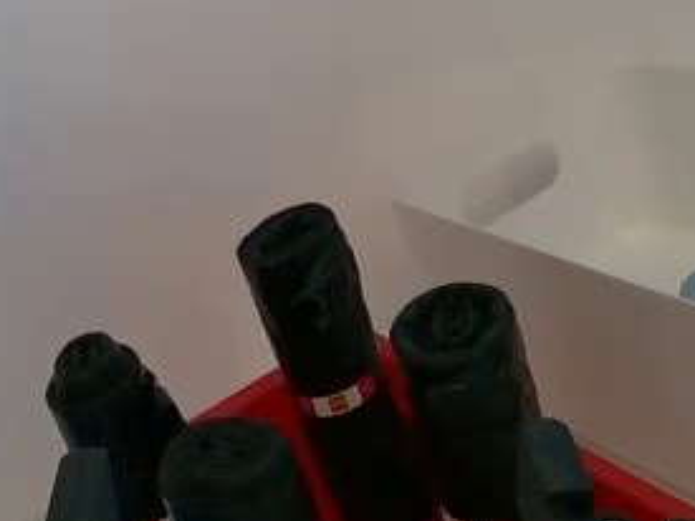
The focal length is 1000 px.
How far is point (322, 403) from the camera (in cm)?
41.6
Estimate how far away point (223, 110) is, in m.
0.552
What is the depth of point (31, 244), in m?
0.512
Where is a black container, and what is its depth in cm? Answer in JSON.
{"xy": [296, 256], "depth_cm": 39.2}
